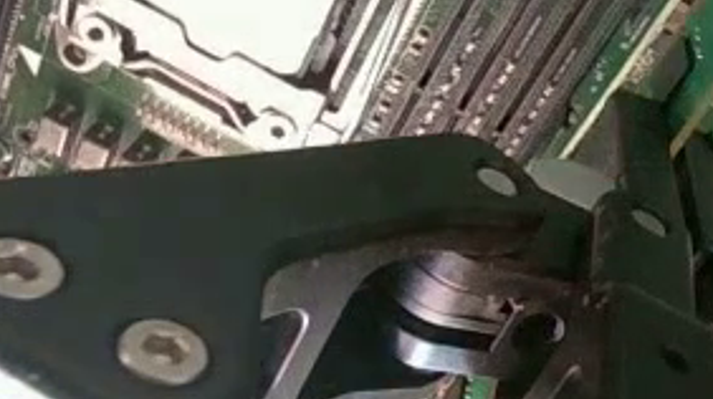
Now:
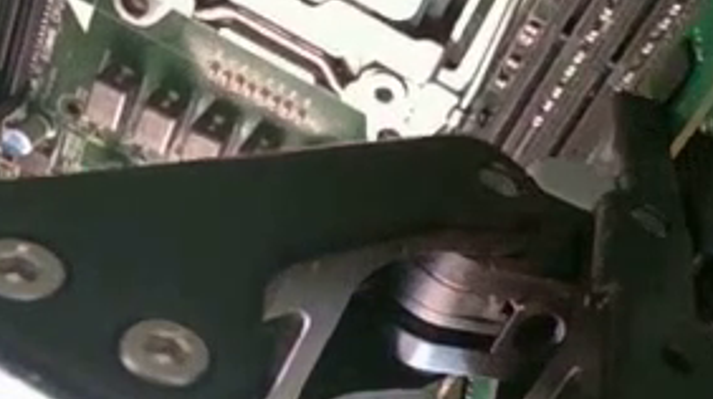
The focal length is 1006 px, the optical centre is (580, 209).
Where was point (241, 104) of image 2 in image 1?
[165, 136]
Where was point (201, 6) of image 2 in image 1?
[127, 59]
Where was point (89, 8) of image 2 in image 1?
[38, 57]
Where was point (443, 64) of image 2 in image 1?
[326, 108]
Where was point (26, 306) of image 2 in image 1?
on the gripper
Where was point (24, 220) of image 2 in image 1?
on the gripper
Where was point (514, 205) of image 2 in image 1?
on the gripper
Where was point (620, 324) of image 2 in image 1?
on the gripper
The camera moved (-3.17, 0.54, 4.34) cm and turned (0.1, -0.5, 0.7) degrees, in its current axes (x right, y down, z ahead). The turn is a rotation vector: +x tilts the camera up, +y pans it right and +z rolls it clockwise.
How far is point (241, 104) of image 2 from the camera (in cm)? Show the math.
In image 1: (165, 136)
Lens distortion: small
Corrected for the turn = (165, 136) rotated by (-0.1, 0.5, -0.7) degrees = (174, 143)
Parallax in x = 174 − 241 = -67 px
Pixels from centre = 174 − 580 = -406 px
Depth = (focal length × move right − pixels from centre × move ahead) ÷ parallax = (1006 × (-3.17) − (-406) × 4.34) ÷ (-67) = (-3189.02 − (-1762.04)) ÷ (-67) = -1426.98 ÷ (-67) = 21.3 cm
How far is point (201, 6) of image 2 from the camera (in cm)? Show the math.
In image 1: (127, 59)
Lens distortion: small
Corrected for the turn = (127, 59) rotated by (-0.1, 0.5, -0.7) degrees = (136, 67)
Parallax in x = 136 − 201 = -65 px
Pixels from centre = 136 − 580 = -444 px
Depth = (focal length × move right − pixels from centre × move ahead) ÷ parallax = (1006 × (-3.17) − (-444) × 4.34) ÷ (-65) = (-3189.02 − (-1926.96)) ÷ (-65) = -1262.06 ÷ (-65) = 19.4 cm
